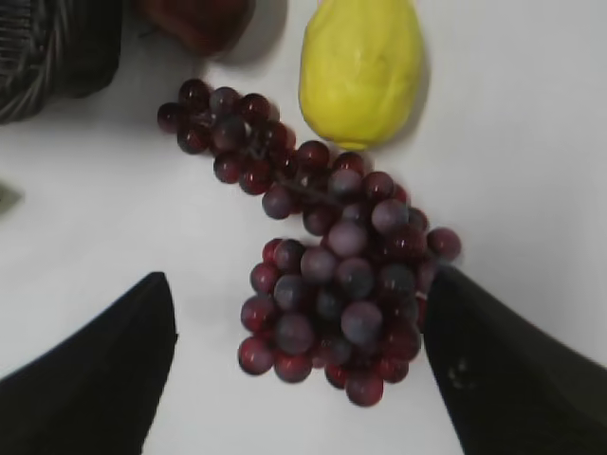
Move the jaws to point at the lemon: how far each way? Report lengths in mm. Positive means right and down. -> (31, -43)
How far forward is the lemon, measured from the fingertips along where the gripper points? Report lengths in mm. -> 127
